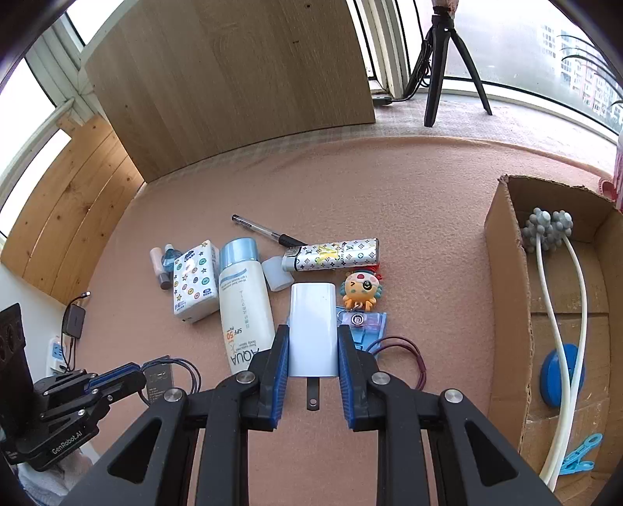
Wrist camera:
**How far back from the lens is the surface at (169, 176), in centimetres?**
43.5 cm

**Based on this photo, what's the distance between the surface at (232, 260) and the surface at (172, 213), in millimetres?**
228 mm

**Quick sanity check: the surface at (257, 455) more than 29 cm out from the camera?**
Nope

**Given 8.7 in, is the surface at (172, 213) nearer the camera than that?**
Nope

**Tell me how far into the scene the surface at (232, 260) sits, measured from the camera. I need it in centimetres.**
20.8 cm

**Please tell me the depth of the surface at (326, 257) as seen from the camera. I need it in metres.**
0.187 m

